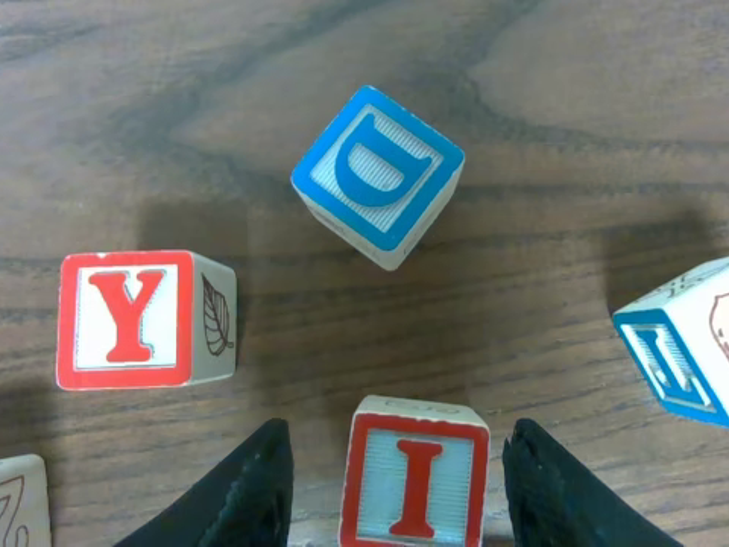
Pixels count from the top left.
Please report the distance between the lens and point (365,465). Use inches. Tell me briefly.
Approximately 3.9 inches.
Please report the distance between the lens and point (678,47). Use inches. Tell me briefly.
Approximately 5.7 inches.
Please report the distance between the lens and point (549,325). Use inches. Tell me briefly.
Approximately 5.3 inches.
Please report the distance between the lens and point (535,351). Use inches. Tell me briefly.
Approximately 5.3 inches.
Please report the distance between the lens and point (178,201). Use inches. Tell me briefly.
Approximately 5.8 inches.
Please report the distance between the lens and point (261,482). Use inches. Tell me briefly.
Approximately 3.0 inches.
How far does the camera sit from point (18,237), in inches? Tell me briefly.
The camera is 5.8 inches from point (18,237).
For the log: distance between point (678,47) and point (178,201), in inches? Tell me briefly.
I'd say 6.2 inches.
